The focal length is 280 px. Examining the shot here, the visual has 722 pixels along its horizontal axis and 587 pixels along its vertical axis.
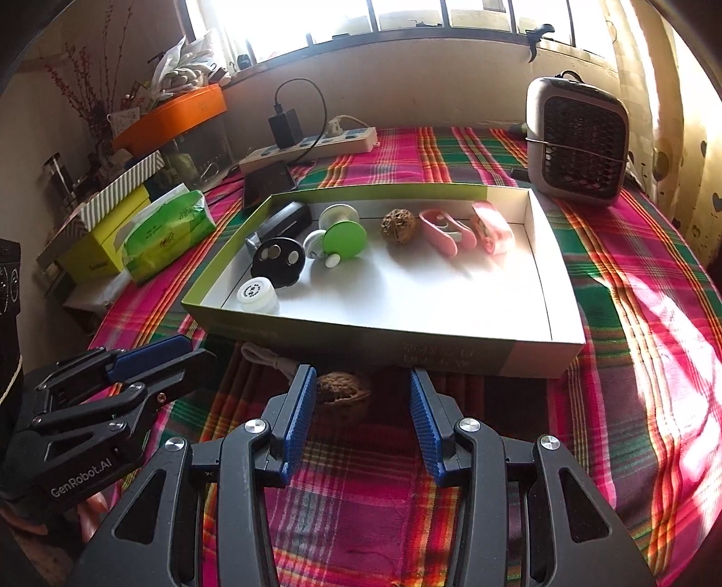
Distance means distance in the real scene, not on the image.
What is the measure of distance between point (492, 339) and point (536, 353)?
0.085ft

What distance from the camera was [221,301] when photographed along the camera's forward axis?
20.5 cm

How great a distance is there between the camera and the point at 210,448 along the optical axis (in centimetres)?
7.1

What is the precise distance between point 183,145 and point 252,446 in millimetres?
600

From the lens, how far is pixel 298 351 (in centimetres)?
16.0

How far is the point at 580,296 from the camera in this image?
0.149 metres

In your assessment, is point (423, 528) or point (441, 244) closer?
point (423, 528)

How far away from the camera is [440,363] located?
0.434ft

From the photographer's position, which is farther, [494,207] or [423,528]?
[494,207]

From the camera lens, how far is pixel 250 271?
0.211 m

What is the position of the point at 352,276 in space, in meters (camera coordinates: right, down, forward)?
(-0.005, -0.020, 0.203)

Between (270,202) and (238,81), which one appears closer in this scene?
(270,202)

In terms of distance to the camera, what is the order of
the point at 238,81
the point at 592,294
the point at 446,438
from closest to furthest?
the point at 446,438 < the point at 592,294 < the point at 238,81

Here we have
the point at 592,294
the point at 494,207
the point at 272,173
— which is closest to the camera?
the point at 592,294

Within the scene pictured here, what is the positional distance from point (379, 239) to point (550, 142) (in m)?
0.201

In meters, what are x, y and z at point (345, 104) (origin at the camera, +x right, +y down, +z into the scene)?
(-0.028, -0.412, 0.471)

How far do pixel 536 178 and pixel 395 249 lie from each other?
183 millimetres

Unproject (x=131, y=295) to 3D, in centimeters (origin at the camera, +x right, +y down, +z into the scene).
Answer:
(-29.2, -1.0, 27.0)

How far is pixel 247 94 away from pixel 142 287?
49.3 cm

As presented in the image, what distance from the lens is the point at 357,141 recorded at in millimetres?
378

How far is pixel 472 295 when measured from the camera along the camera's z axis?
0.557 ft

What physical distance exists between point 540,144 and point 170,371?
34.0 centimetres

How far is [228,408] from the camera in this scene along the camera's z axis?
15.0 centimetres
